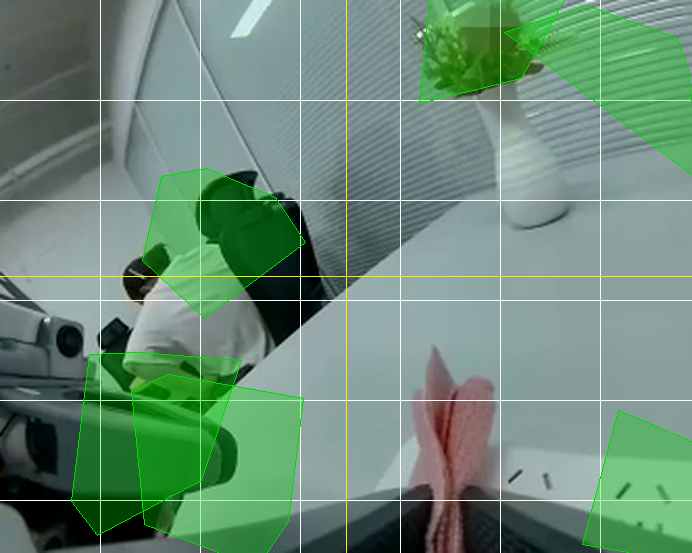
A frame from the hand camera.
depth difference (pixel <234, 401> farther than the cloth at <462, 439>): 361 mm
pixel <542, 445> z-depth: 125 mm
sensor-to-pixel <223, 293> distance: 1056 mm
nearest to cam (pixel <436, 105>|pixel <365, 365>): Pixel <365, 365>
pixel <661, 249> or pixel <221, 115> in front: Pixel <661, 249>
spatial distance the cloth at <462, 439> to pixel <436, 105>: 1006 mm
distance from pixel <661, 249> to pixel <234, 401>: 556 mm
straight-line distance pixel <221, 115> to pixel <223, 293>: 1099 mm
